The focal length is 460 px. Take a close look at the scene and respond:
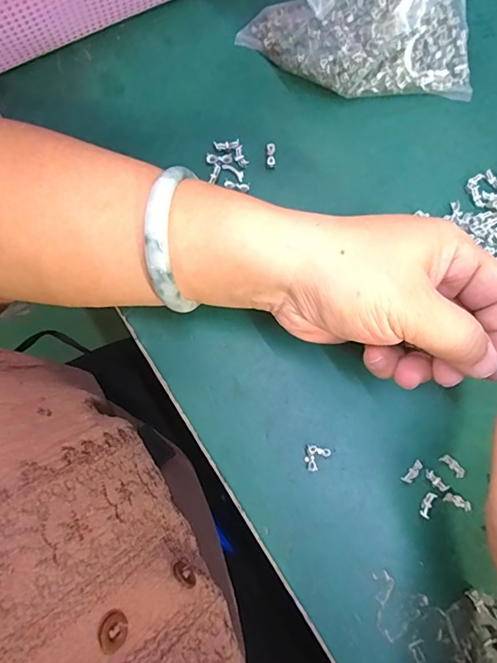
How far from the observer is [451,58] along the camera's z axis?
0.28m

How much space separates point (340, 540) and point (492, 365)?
0.381 ft

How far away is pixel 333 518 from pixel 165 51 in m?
0.30

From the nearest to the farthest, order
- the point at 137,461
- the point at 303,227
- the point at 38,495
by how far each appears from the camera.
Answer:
the point at 38,495 → the point at 303,227 → the point at 137,461

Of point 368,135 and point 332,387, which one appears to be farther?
point 368,135

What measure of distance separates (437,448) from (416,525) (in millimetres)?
40

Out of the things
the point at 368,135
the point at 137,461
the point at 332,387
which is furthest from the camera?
the point at 368,135

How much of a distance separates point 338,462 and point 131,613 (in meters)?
0.12

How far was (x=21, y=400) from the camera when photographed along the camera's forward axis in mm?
197

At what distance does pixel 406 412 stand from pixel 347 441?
0.119 ft

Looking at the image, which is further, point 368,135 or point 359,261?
point 368,135

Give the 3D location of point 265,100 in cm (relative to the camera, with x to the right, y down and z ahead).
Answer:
(1.1, -14.4, 28.7)

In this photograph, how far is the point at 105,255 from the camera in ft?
0.67

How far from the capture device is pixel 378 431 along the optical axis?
24.7 cm

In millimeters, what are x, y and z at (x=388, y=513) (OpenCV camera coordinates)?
(73, 94, 238)

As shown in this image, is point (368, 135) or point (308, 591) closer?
point (308, 591)

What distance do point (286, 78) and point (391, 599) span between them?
1.001 feet

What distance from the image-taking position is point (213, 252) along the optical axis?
195 millimetres

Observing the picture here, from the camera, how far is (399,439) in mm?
246

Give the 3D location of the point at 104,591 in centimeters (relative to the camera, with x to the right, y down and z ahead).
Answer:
(-5.4, 9.7, 17.1)

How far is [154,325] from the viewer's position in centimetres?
25.6

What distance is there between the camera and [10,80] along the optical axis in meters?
0.28

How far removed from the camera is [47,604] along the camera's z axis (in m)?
0.16
